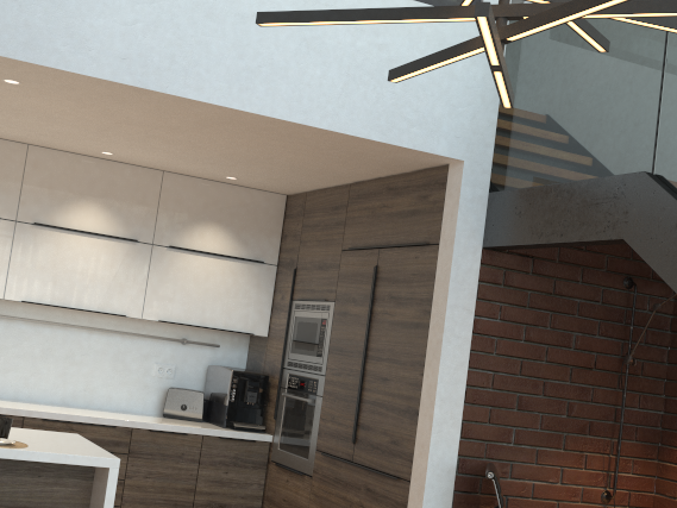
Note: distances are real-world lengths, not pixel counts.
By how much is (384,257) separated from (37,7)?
230 centimetres

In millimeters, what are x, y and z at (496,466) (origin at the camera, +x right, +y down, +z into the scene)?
(753, 1020, 5151)

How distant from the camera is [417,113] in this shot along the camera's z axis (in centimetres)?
501

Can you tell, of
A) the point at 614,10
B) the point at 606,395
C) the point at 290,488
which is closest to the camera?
the point at 614,10

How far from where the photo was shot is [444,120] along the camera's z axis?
5073 millimetres

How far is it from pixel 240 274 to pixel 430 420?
2.18 m

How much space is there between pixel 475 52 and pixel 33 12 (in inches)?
103

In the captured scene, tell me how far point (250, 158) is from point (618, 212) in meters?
2.19

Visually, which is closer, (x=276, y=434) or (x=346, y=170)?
(x=346, y=170)

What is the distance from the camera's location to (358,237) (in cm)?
597

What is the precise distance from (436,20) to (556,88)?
2.89 metres

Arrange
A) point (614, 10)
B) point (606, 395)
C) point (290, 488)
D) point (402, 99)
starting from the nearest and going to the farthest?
point (614, 10) → point (402, 99) → point (606, 395) → point (290, 488)

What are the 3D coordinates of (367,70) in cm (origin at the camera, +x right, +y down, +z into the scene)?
(13, -85, 489)

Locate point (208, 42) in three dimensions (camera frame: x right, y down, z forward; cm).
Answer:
(-56, -92, 455)

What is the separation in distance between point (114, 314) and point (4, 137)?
1.26m

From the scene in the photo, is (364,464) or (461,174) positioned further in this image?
(364,464)

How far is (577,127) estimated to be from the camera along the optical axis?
472 cm

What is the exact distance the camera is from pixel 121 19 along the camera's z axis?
14.3 ft

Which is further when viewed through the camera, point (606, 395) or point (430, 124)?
point (606, 395)

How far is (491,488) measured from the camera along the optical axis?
16.9 ft

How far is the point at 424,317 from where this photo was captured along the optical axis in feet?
17.1

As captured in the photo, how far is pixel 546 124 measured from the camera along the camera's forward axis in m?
4.93

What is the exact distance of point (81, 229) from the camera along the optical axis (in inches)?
250
